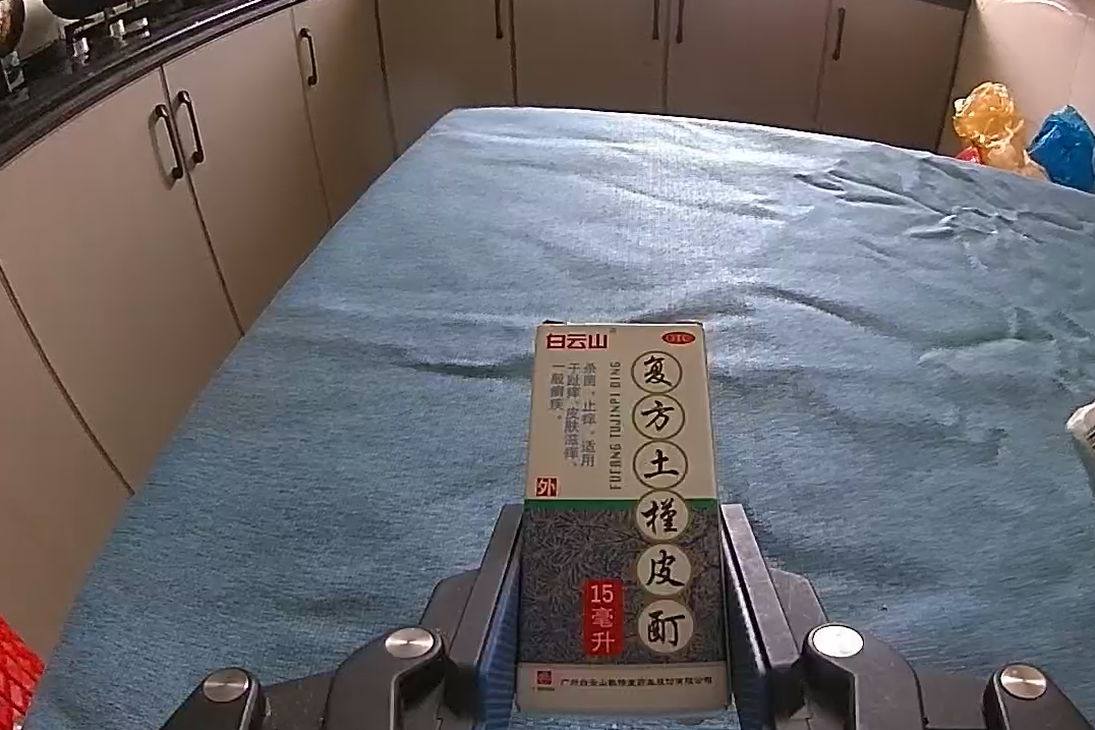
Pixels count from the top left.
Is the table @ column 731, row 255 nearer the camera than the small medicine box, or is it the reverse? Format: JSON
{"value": "small medicine box"}
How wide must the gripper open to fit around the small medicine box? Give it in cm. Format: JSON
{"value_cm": 3.5}
